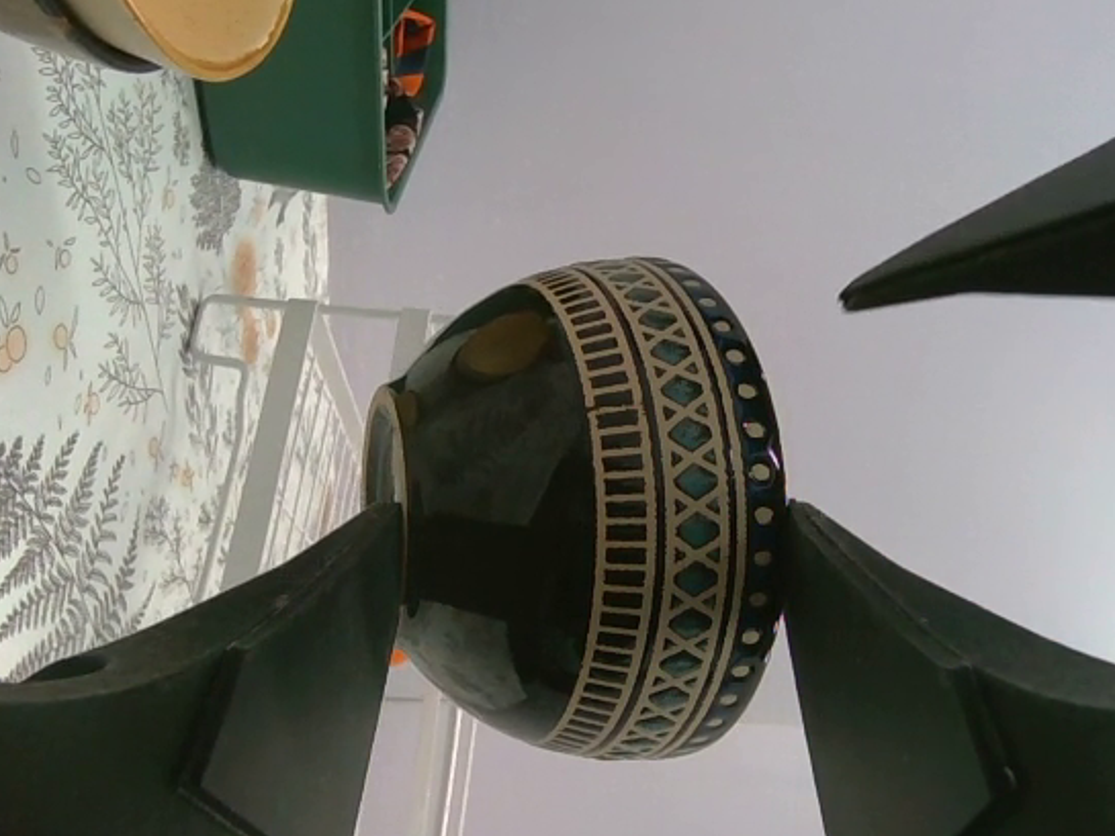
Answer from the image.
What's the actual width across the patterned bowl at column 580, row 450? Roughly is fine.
66 mm
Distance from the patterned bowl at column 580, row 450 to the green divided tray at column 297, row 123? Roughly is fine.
293 mm
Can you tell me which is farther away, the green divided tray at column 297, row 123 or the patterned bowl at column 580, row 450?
the green divided tray
